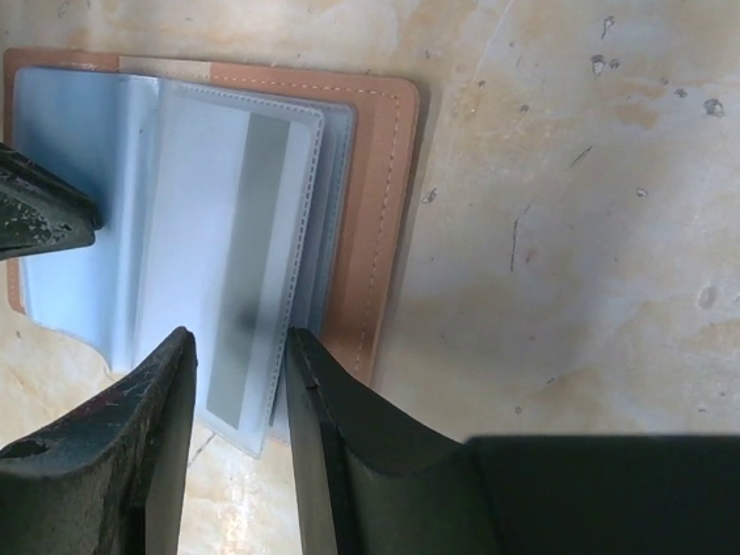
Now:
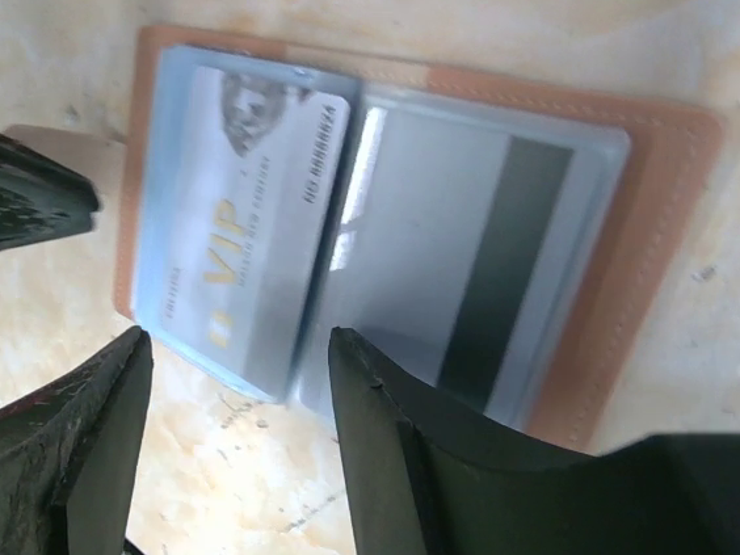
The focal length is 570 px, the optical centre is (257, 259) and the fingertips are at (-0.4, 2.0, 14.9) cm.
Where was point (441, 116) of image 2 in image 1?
[221, 102]
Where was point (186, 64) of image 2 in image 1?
[36, 82]
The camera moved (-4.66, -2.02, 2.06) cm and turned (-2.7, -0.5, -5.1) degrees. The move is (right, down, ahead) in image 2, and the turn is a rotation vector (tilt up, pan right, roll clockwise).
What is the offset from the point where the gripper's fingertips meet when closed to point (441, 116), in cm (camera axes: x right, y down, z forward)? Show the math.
Match in image 1: (221, 102)
Lens distortion: small
With the camera's turn undone = (221, 102) rotated by (2.7, 0.5, 5.1) degrees = (241, 70)
Shift in x = 241 − 441 = -200 px
Pixels from centre = 241 − 257 = -16 px
Depth = (focal length × move right − pixels from centre × move ahead) / shift = (570 × (-4.66) − (-16) × 2.06) / (-200) = (-2656.2 − (-32.96)) / (-200) = -2623.24 / (-200) = 13.1 cm
Right of the camera = (x − centre x) × depth / focal length = (441 − 257) × 13.1 / 570 = 4.2 cm
Down from the camera = (y − centre y) × depth / focal length = (116 − 259) × 13.1 / 570 = -3.3 cm
Offset = (right, down, depth) − fingertips = (4.2, -3.3, 13.1) − (-0.4, 2.0, 14.9) = (4.6, -5.3, -1.8) cm
Between the fingers? no
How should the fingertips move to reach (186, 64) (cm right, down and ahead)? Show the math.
Match in image 1: (36, 82)
Lens distortion: small
With the camera's turn undone = (36, 82) rotated by (2.7, 0.5, 5.1) degrees = (56, 34)
Shift in x = 56 − 186 = -130 px
Pixels from centre = 56 − 257 = -201 px
Depth = (focal length × move right − pixels from centre × move ahead) / shift = (570 × (-4.66) − (-201) × 2.06) / (-130) = (-2656.2 − (-414.06)) / (-130) = -2242.14 / (-130) = 17.2 cm
Right of the camera = (x − centre x) × depth / focal length = (186 − 257) × 17.2 / 570 = -2.1 cm
Down from the camera = (y − centre y) × depth / focal length = (64 − 259) × 17.2 / 570 = -5.9 cm
Offset = (right, down, depth) − fingertips = (-2.1, -5.9, 17.2) − (-0.4, 2.0, 14.9) = (-1.7, -7.9, 2.3) cm
Between the fingers? no
